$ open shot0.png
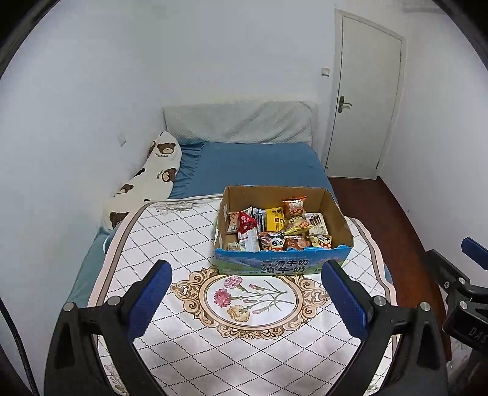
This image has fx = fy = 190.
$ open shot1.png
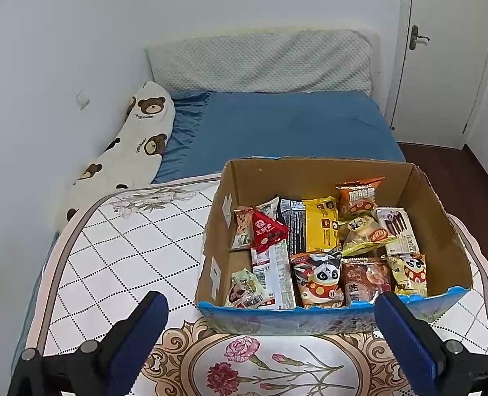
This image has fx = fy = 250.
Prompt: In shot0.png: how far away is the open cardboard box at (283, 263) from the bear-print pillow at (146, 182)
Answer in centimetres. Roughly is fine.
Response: 115 centimetres

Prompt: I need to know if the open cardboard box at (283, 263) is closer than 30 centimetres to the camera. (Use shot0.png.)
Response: no

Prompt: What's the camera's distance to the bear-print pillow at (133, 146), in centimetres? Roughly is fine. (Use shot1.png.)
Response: 117 centimetres

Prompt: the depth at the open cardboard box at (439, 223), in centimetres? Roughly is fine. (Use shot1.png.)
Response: 30 centimetres

